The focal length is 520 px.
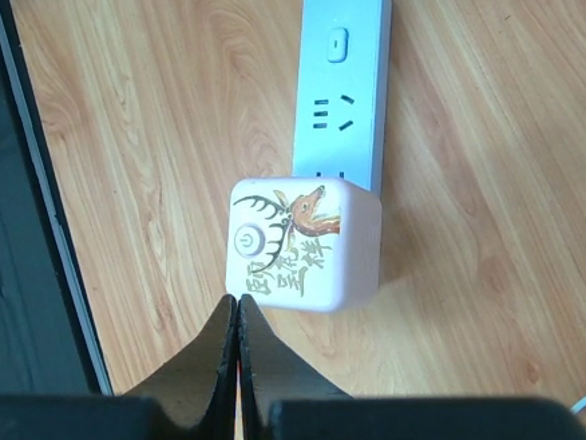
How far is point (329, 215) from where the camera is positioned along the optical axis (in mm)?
213

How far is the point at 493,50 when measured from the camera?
277 millimetres

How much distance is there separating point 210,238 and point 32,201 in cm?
16.7

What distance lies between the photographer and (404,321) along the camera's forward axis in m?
0.283

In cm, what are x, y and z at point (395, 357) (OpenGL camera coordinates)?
(5.5, -7.4, -28.3)

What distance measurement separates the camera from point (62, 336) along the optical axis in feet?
1.219

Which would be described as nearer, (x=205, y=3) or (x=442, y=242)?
(x=442, y=242)

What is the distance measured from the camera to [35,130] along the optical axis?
1.334ft

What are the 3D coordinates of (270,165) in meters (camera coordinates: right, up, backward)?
(-0.014, 0.033, -0.320)

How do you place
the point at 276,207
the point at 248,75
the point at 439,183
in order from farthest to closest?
1. the point at 248,75
2. the point at 439,183
3. the point at 276,207

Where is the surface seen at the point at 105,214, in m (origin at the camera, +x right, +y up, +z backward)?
(-0.137, 0.004, -0.368)

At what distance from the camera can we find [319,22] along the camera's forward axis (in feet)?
0.934

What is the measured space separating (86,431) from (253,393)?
0.051 meters

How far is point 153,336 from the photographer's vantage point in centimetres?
34.4

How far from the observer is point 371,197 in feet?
0.787

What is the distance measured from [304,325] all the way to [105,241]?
0.163m

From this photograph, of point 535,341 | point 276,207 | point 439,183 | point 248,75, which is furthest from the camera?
point 248,75

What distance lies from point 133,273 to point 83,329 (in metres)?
0.066

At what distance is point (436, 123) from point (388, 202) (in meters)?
0.048

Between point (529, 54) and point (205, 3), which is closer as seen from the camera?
point (529, 54)

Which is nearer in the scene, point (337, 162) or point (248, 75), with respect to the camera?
point (337, 162)

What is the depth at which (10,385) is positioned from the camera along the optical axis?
15.23 inches

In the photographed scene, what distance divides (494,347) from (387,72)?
15.3 cm
